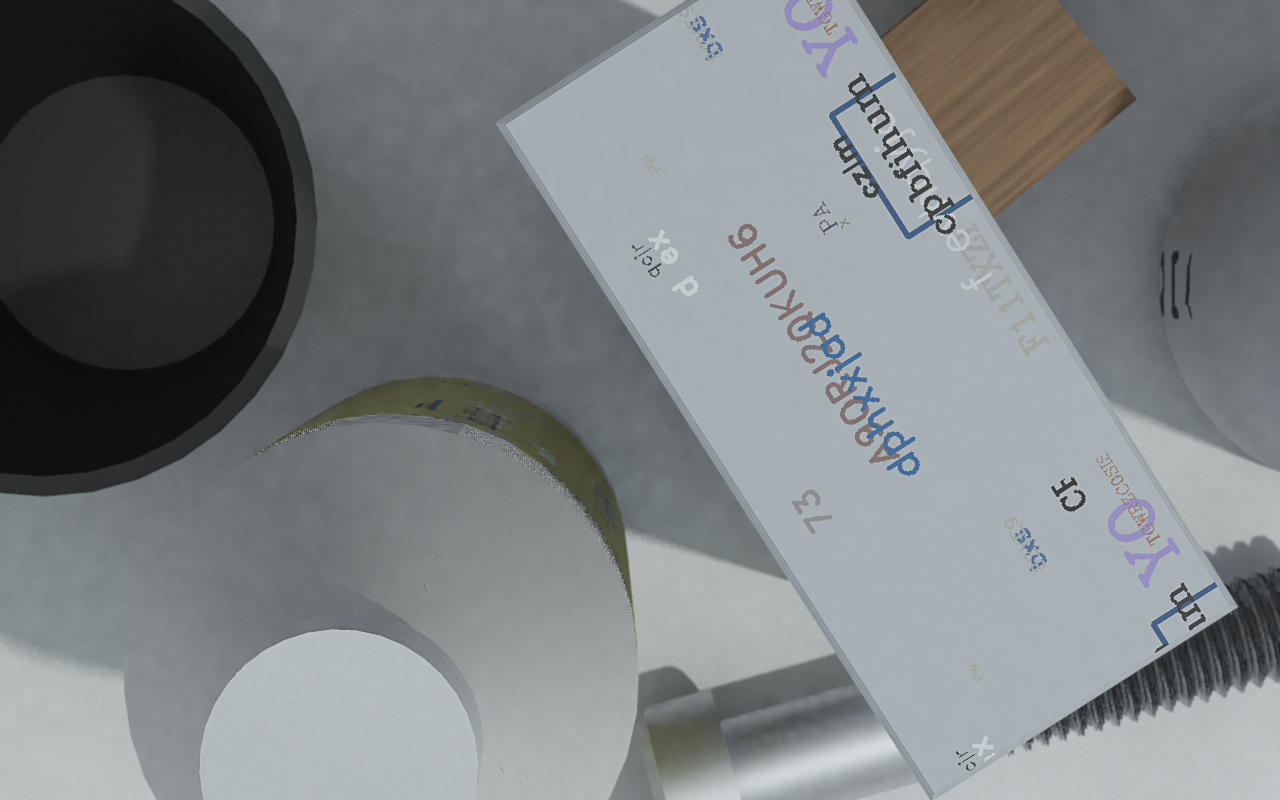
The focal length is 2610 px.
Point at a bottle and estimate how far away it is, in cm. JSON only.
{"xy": [393, 611], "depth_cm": 30.3}
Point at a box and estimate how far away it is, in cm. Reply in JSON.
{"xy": [869, 371], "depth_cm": 28.3}
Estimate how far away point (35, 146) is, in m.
0.46
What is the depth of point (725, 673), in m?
0.47
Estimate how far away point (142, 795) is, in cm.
46.8
